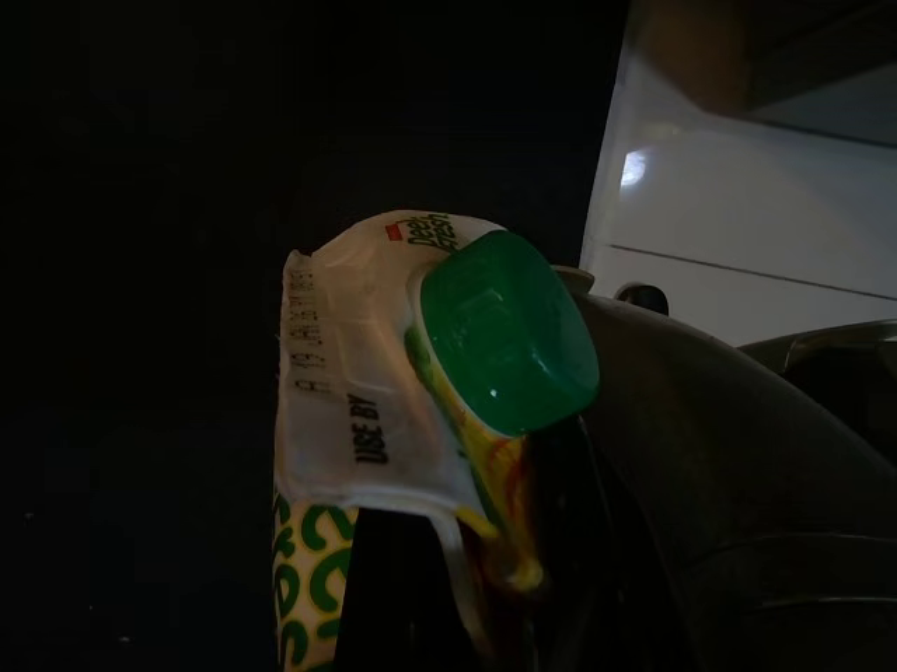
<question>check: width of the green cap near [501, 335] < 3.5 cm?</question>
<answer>yes</answer>
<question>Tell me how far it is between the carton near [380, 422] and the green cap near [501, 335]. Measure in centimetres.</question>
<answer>1.7</answer>
